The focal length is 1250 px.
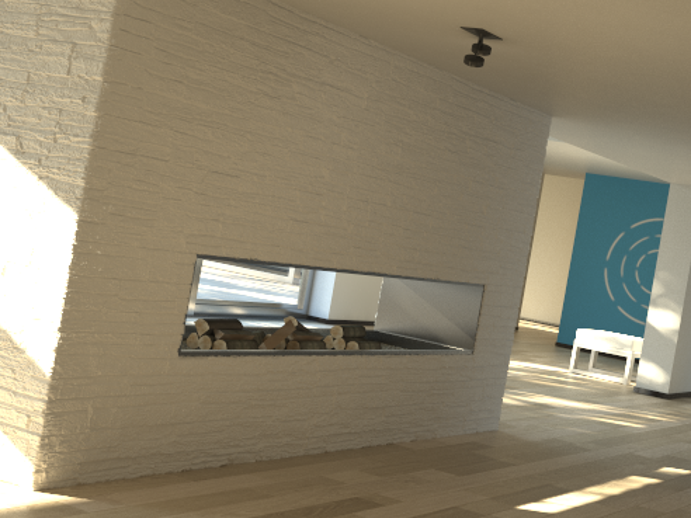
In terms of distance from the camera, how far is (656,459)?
24.3 feet

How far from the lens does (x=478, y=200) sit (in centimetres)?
690

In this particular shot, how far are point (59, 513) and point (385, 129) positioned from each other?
2.54 meters

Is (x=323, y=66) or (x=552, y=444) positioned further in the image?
(x=552, y=444)

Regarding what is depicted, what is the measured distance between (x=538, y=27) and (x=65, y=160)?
70.3 inches

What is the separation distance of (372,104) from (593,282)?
979 cm

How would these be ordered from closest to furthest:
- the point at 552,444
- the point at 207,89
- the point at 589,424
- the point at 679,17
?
the point at 679,17, the point at 207,89, the point at 552,444, the point at 589,424

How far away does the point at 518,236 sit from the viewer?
7.42 m

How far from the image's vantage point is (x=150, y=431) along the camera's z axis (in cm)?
495

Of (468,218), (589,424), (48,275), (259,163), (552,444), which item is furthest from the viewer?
(589,424)

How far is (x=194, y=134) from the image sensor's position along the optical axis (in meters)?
4.86

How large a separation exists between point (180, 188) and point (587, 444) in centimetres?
375

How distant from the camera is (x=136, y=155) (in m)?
4.63

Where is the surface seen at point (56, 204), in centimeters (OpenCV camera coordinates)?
(-101, -19, 450)

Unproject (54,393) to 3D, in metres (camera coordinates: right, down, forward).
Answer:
(-1.01, 0.47, 4.47)

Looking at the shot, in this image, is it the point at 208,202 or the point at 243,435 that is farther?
the point at 243,435

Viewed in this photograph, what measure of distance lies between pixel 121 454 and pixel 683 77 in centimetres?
274

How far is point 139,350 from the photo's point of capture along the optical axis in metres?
4.80

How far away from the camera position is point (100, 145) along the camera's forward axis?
4468mm

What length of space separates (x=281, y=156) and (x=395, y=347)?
2.30 m

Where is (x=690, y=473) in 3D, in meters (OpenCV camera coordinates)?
(2.00, 1.25, 7.08)

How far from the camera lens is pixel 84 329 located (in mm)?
4543
